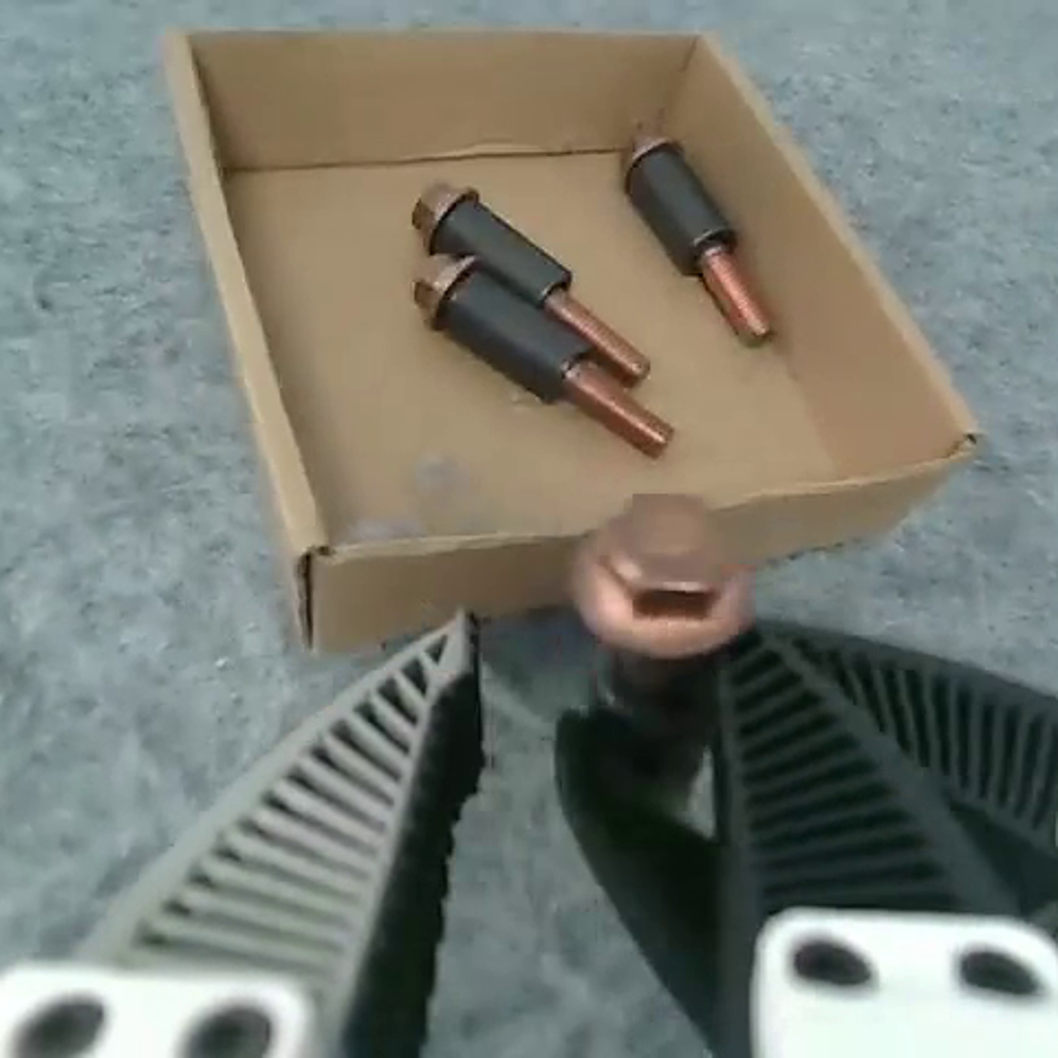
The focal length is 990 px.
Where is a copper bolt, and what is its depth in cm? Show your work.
Position in the image: (721, 274)
Endpoints: (708, 250), (761, 342)
Apparent span = √((761 - 708)² + (342 - 250)²) = 106 px
Physical span ≈ 2.8 cm
Distance = focal length × physical span / apparent span = 990 × 2.8 / 106 = 26.2 cm
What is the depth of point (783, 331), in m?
0.266
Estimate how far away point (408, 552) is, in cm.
16.8
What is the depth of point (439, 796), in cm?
10.7
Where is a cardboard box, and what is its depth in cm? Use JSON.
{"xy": [433, 490], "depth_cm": 22.9}
